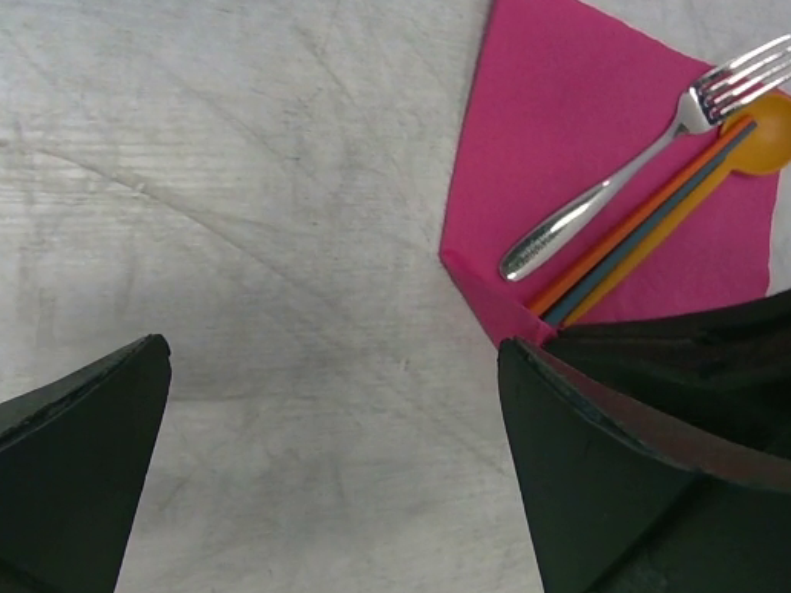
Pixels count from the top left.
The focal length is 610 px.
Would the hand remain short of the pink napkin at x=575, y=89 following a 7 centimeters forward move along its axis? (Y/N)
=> Y.
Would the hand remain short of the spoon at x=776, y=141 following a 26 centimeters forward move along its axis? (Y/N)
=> N.
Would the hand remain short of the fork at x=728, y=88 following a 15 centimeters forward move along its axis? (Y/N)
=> Y.
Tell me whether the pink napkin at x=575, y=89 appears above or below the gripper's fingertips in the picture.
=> In the picture, the pink napkin at x=575, y=89 is above the gripper's fingertips.
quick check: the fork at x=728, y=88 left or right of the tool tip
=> I'd say right.
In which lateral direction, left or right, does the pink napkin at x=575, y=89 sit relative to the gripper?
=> Looks like right.
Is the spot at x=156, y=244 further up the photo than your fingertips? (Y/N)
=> Y.
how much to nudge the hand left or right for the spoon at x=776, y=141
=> Roughly 0.228 meters right for the spoon at x=776, y=141.
